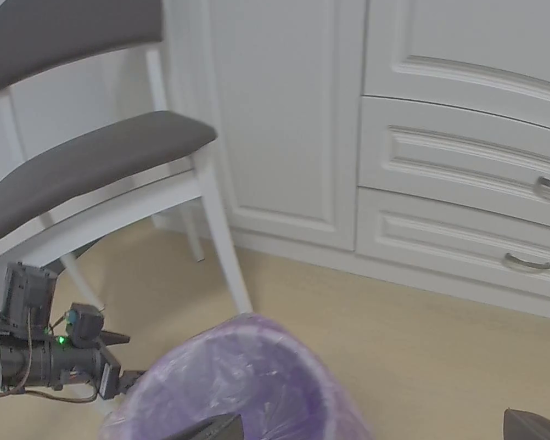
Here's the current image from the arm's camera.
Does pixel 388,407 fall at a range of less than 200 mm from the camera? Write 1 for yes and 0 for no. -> 0
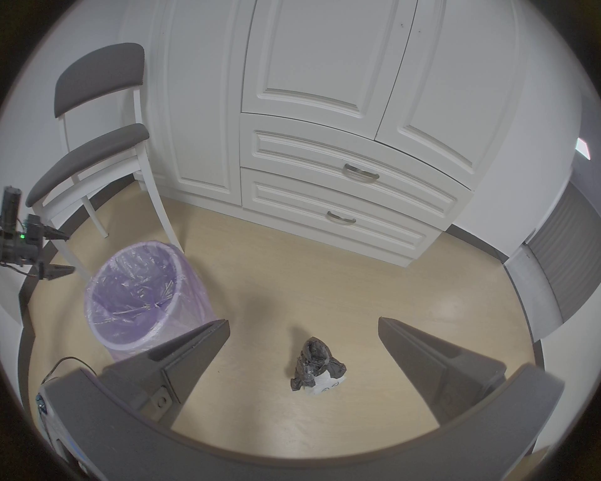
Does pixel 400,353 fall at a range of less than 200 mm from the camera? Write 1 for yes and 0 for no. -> 1
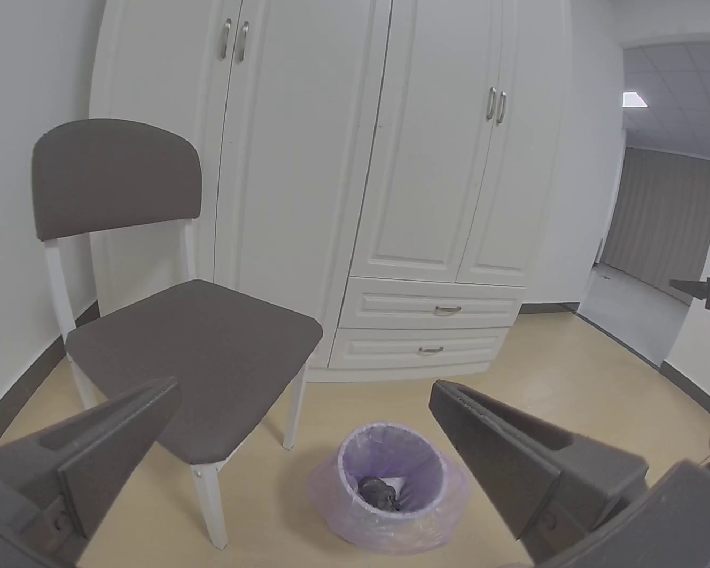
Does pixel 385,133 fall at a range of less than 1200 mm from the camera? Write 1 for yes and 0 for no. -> 1
